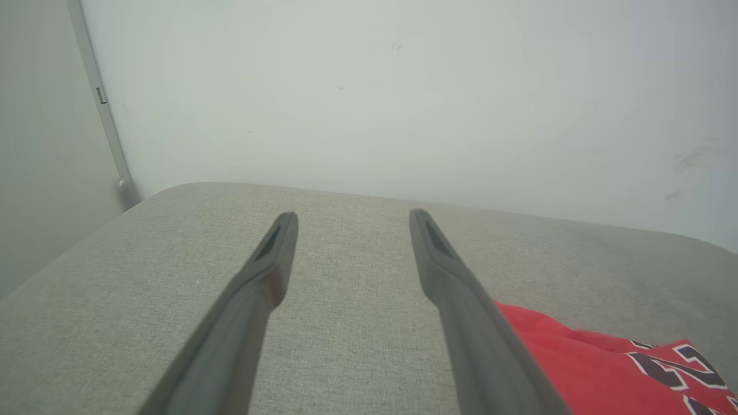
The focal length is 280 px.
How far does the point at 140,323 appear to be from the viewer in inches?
9.99

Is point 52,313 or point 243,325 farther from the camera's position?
point 52,313

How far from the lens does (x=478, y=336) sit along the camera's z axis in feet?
0.20

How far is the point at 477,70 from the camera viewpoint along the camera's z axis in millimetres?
581

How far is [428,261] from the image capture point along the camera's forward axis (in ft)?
0.27

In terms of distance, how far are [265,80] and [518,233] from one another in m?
0.58

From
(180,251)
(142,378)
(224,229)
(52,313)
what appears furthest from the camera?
(224,229)

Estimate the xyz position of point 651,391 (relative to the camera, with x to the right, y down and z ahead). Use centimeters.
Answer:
(21.3, 14.5, 19.8)

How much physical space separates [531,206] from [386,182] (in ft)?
1.24

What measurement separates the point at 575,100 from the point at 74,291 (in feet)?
2.86

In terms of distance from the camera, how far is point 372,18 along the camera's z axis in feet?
1.80

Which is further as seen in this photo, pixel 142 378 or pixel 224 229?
pixel 224 229

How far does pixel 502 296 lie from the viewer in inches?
12.53

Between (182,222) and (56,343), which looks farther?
(182,222)

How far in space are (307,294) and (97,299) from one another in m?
0.21

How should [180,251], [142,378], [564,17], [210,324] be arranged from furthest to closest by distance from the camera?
[564,17] > [180,251] > [142,378] > [210,324]

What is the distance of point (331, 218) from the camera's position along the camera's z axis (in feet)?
1.44

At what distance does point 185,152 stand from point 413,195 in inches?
23.07

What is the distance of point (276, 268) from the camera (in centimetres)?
7.9

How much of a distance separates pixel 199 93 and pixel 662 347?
0.85 m

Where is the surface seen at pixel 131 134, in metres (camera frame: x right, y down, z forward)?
(-0.594, -0.161, 0.699)

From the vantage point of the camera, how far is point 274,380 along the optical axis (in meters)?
0.22

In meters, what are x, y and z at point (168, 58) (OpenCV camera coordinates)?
(-0.433, -0.303, 0.603)
